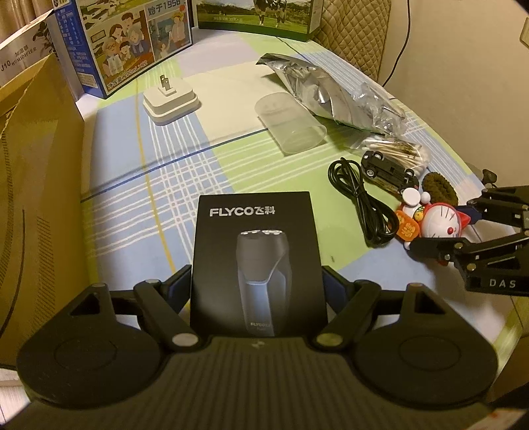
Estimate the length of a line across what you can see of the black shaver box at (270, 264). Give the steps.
True size ≈ 7.6 cm
Opposite edges: (192, 267), (320, 263)
Size in pixels = √((320 - 192)² + (267 - 263)²) = 128 px
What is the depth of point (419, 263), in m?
0.187
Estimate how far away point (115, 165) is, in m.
0.245
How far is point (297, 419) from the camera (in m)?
0.035
